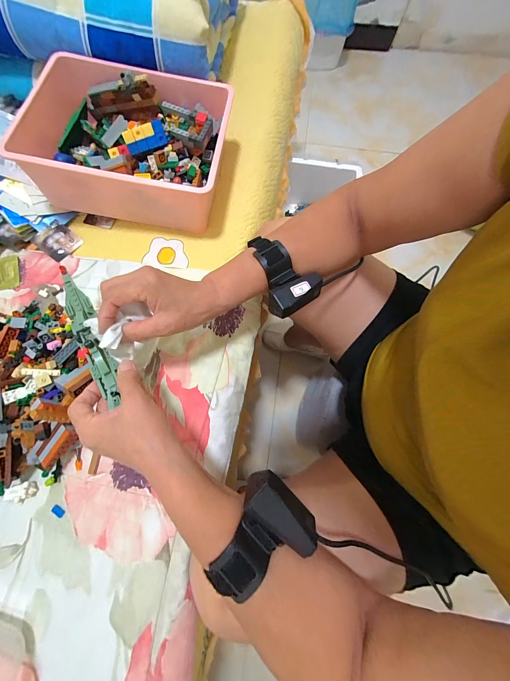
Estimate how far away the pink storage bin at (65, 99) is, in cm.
44.6
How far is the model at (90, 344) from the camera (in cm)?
29.6
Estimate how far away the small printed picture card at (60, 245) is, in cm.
45.9
